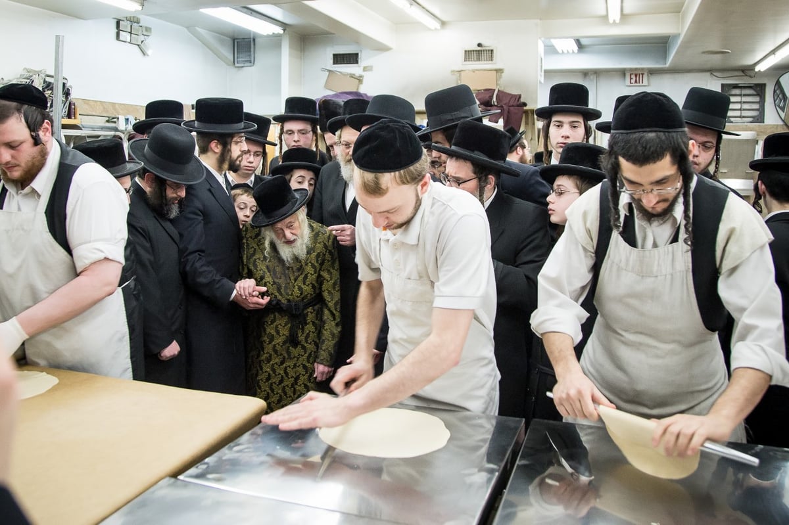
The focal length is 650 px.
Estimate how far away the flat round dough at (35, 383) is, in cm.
182.9
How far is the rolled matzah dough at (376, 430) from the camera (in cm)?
154.1
